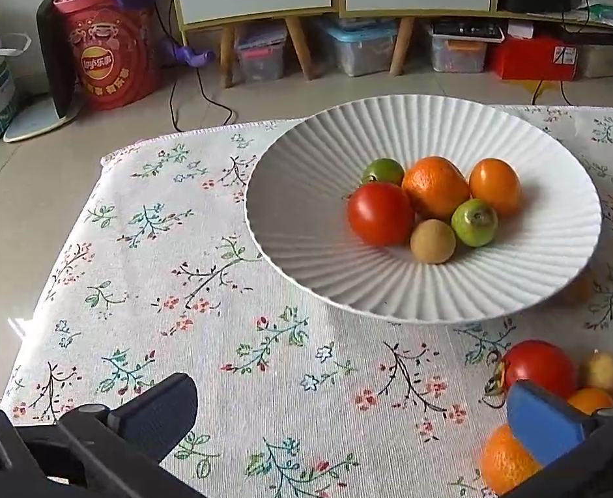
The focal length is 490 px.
the floral cloth at (172,293) or the point at (518,60) farther away: the point at (518,60)
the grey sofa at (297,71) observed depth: not found
lens-to-small orange fruit at (496,187) distance: 26 centimetres
red tomato visible: yes
the point at (426,34) camera depth: 118 centimetres
